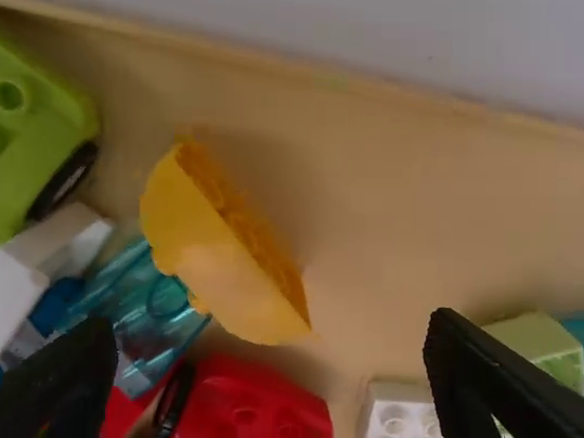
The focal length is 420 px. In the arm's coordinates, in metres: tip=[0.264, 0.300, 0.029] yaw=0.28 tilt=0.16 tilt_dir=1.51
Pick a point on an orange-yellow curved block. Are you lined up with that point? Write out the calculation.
Orange-yellow curved block: at (202, 229)
Where the gripper would land: (267, 281)
Gap right in the image ≈ -0.017 m
Gap up in the image ≈ 0.016 m
Image right, in the arm's axes = (cos(yaw), sin(yaw)) = (cos(0.28), sin(0.28)) = (0.961, 0.276)
Image up, in the arm's axes = (-sin(yaw), cos(yaw)) = (-0.276, 0.961)
Move = gap right * image right + gap up * image up = -0.017 * (0.961, 0.276) + 0.016 * (-0.276, 0.961) = (-0.021, 0.011) m
New position = tip + move = (0.264, 0.300) + (-0.021, 0.011) = (0.243, 0.311) m
Length of the move = sqrt((-0.021)^2 + 0.011^2) = 0.024 m
Lined up (within 0.02 m)? 0.024 >= 0.02, so no
